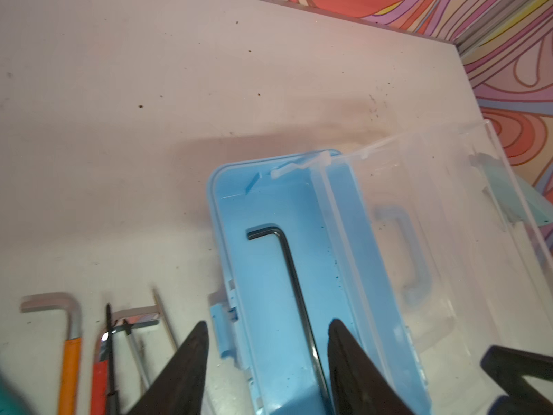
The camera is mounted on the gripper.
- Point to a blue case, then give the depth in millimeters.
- x=256, y=215, 275mm
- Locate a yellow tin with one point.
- Not in frame.
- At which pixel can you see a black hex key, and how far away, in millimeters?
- x=291, y=273, 271mm
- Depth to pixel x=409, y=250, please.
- ~350mm.
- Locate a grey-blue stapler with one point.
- Grey-blue stapler not found.
